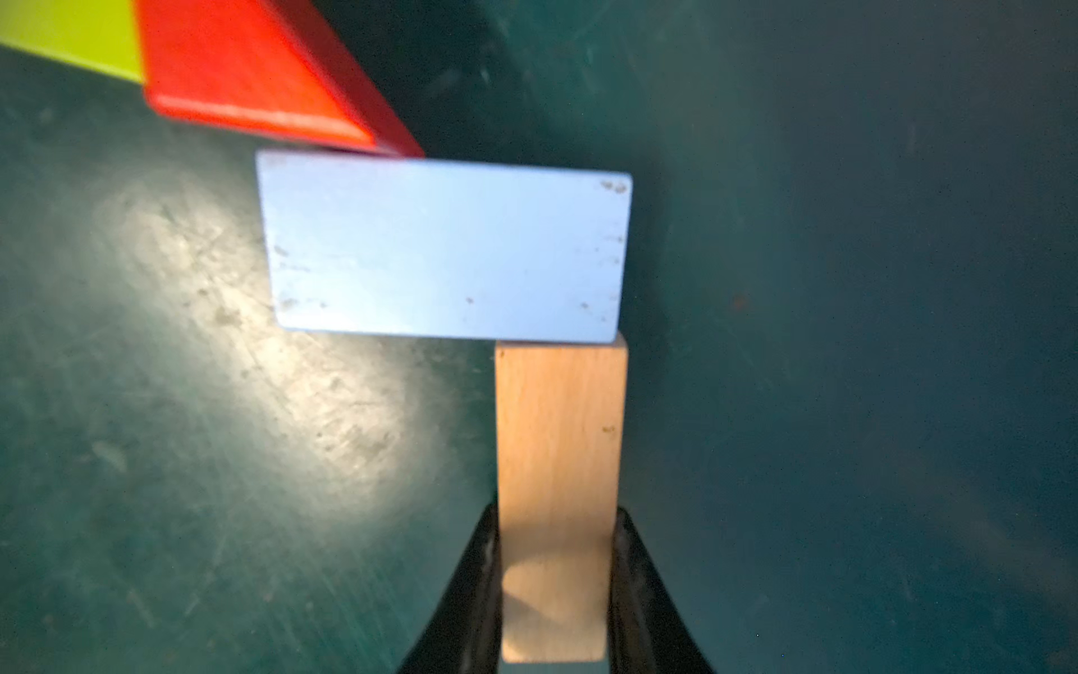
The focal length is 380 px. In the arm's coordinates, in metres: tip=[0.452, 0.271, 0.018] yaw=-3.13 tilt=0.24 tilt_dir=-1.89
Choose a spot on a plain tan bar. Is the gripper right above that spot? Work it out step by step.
Plain tan bar: pixel (561, 432)
Going straight down, the gripper lands at: (555, 547)
Offset right in the image ≈ -0.002 m
Offset up in the image ≈ 0.036 m
Image right, in the arm's axes = (cos(yaw), sin(yaw)) = (cos(-3.13), sin(-3.13)) = (-1.000, -0.012)
Image up, in the arm's axes = (-sin(yaw), cos(yaw)) = (0.012, -1.000)
Move = offset right * image right + offset up * image up = -0.002 * (-1.000, -0.012) + 0.036 * (0.012, -1.000) = (0.002, -0.036) m
Goal = tip + move = (0.452, 0.271) + (0.002, -0.036) = (0.454, 0.235) m
Distance to move = sqrt(0.002^2 + (-0.036)^2) = 0.036 m
Lined up (within 0.02 m)? 0.036 >= 0.02, so no
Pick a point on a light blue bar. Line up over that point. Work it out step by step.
Light blue bar: pixel (448, 250)
Going straight down, the gripper lands at: (555, 547)
Offset right in the image ≈ -0.021 m
Offset up in the image ≈ 0.068 m
Image right, in the arm's axes = (cos(yaw), sin(yaw)) = (cos(-3.13), sin(-3.13)) = (-1.000, -0.012)
Image up, in the arm's axes = (-sin(yaw), cos(yaw)) = (0.012, -1.000)
Move = offset right * image right + offset up * image up = -0.021 * (-1.000, -0.012) + 0.068 * (0.012, -1.000) = (0.022, -0.068) m
Goal = tip + move = (0.452, 0.271) + (0.022, -0.068) = (0.474, 0.203) m
Distance to move = sqrt(0.022^2 + (-0.068)^2) = 0.071 m
Lined up before the move (within 0.02 m)? 0.071 >= 0.02, so no
